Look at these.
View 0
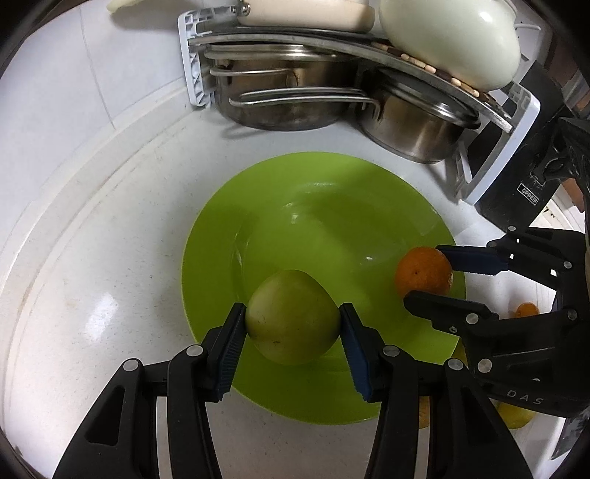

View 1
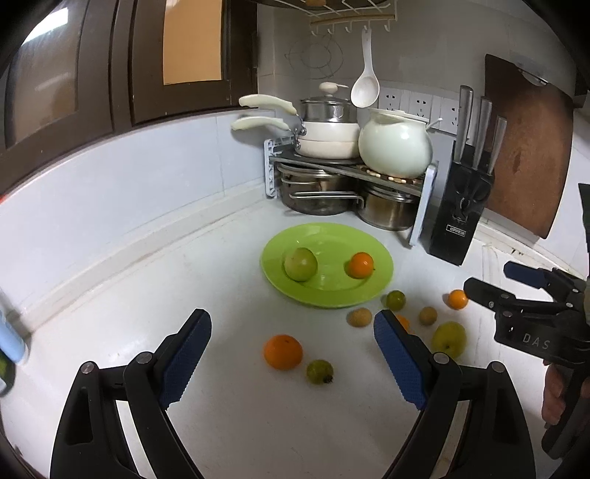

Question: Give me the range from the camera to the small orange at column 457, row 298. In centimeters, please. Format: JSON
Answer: {"answer_cm": 27.9}

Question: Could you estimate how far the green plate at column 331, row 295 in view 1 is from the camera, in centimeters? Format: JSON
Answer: {"answer_cm": 31.3}

